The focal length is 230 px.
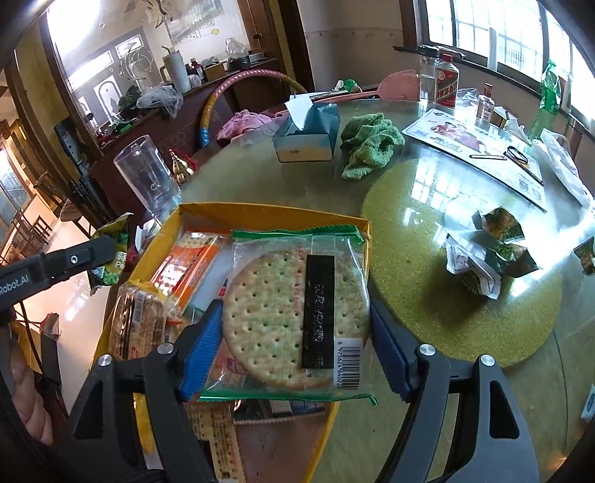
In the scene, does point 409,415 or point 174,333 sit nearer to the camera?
point 409,415

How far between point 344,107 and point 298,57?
1276 millimetres

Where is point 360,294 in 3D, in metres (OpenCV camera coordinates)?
(0.032, 0.025, 0.109)

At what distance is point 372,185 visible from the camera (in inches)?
11.42

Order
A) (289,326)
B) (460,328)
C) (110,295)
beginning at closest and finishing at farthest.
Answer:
1. (289,326)
2. (460,328)
3. (110,295)

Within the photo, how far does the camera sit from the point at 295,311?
106 mm

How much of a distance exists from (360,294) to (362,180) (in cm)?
22.8

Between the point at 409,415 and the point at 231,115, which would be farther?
the point at 231,115

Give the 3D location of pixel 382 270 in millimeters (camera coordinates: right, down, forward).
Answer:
(88, 26, 219)

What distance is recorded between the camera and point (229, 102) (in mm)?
1085

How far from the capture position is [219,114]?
105.9 centimetres

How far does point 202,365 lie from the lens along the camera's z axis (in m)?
0.08

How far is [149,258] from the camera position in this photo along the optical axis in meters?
0.23

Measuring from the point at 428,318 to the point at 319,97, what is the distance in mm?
603

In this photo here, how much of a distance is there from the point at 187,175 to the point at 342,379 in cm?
46.5

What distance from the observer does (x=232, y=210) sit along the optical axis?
0.793 ft

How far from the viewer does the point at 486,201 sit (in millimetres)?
239

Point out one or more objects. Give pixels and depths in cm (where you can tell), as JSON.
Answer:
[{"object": "clear round-cracker packet", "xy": [294, 316]}, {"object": "green cloth", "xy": [368, 143], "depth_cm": 28.3}, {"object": "tall clear glass mug", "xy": [149, 178]}, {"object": "leaflet", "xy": [480, 145], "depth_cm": 31.6}, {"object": "yellow cardboard box", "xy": [260, 210], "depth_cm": 22.9}, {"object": "teal tissue box", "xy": [309, 130], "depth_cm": 30.2}]
